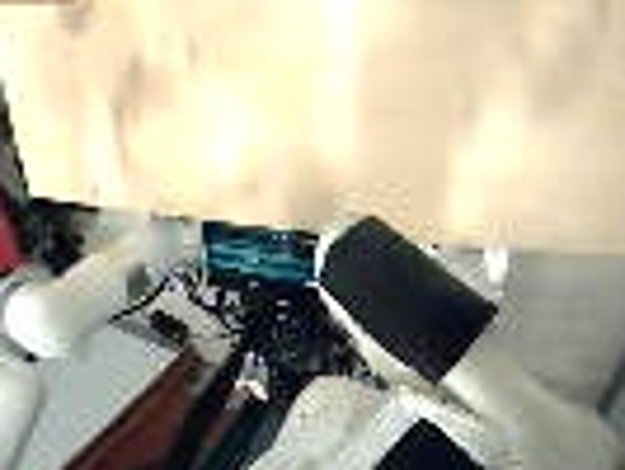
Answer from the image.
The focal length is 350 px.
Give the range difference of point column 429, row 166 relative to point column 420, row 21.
Point column 429, row 166 sits 6.7 cm further back.
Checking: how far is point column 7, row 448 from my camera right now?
It's roughly 32.3 cm from the lens.
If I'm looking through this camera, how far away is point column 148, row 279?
51.0 cm.
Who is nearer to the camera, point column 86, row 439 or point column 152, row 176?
It's point column 152, row 176.
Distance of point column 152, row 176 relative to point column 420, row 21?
Close to 43.3 cm.
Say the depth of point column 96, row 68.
Depth: 45.8 cm.
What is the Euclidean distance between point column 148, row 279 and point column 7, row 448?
Estimated: 32.4 cm.
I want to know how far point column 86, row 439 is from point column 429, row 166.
Around 195.2 cm, point to point.
